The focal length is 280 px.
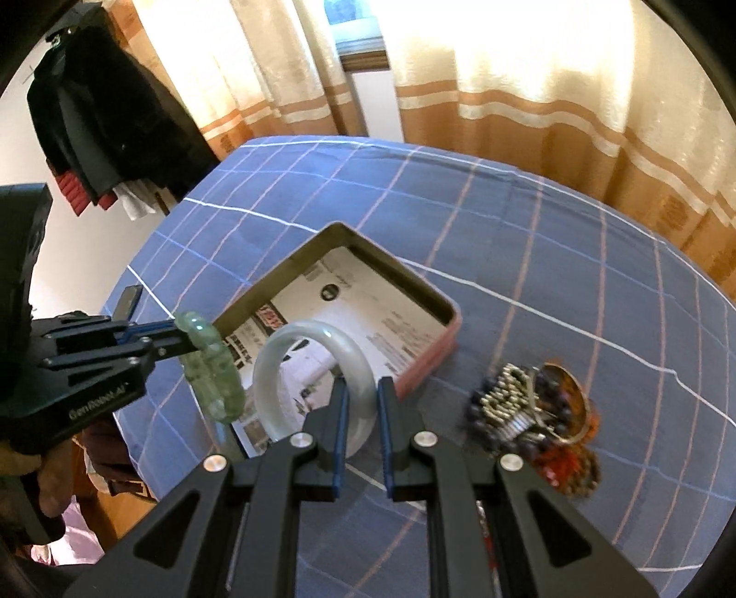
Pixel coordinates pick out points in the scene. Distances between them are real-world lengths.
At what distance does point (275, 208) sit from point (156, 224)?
1.269m

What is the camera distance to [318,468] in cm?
6.8

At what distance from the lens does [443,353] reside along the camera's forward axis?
0.199 meters

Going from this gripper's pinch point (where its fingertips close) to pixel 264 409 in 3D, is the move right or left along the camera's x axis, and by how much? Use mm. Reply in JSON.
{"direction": "left", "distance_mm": 55}

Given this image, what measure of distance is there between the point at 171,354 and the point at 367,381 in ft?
0.386

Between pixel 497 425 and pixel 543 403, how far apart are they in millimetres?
42

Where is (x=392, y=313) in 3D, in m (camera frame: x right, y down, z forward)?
(0.028, 0.000, 0.241)

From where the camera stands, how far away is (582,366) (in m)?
0.177

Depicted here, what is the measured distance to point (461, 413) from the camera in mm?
191

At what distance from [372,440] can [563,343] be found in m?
0.176

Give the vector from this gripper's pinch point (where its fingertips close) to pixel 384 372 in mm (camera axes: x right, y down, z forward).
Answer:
(18, 10, 91)

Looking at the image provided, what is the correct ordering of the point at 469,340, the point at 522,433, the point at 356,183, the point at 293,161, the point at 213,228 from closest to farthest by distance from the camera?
the point at 522,433 → the point at 469,340 → the point at 356,183 → the point at 213,228 → the point at 293,161

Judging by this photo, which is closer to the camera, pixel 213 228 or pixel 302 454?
pixel 302 454

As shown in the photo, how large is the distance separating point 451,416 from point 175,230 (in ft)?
1.682

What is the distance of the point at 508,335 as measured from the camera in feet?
0.687

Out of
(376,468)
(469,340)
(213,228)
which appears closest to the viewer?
(376,468)

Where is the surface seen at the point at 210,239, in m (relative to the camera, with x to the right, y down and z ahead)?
(-0.220, -0.110, 0.366)

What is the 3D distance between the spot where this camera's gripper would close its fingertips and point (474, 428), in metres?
0.094

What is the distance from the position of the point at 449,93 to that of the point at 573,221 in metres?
0.532

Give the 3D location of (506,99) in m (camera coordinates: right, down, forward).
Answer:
(0.316, -0.461, 0.410)

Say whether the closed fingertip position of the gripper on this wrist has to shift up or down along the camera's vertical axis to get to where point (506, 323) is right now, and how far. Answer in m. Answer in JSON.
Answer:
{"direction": "up", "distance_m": 0.028}

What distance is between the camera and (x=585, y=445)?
136 millimetres

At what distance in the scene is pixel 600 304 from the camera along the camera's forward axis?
0.635 feet

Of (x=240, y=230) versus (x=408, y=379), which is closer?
(x=408, y=379)

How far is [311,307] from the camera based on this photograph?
0.875 ft

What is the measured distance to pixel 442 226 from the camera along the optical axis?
0.908ft

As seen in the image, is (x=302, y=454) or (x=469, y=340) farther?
(x=469, y=340)
